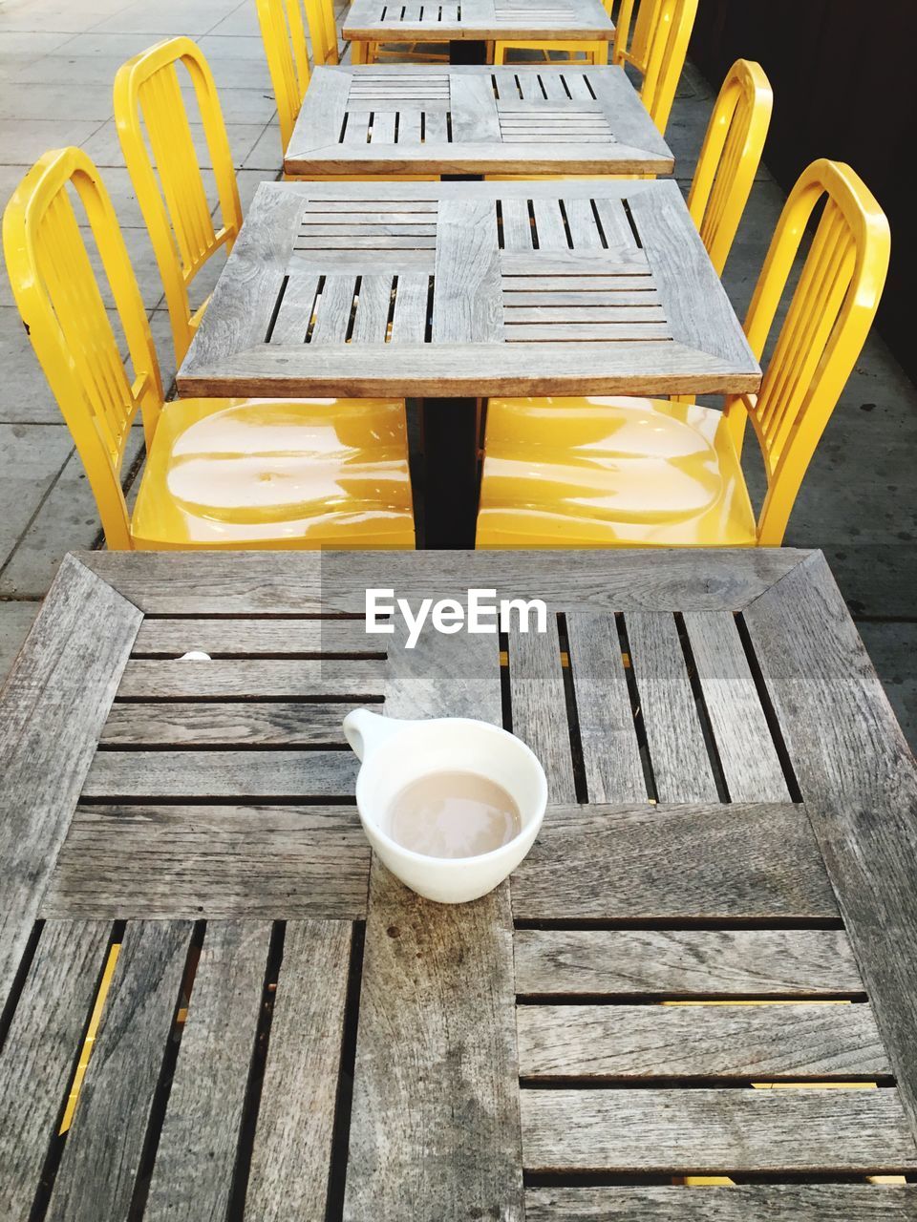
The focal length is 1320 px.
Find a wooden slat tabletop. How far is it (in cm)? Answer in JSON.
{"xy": [467, 295], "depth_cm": 136.5}
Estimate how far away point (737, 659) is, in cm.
100.3
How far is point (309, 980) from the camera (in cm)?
82.2
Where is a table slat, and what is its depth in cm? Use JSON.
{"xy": [699, 1042], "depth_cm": 80.5}
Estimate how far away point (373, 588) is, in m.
1.050
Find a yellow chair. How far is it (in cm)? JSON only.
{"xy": [693, 443], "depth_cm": 154.7}
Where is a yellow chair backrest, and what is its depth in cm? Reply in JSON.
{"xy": [811, 328], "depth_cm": 132.6}
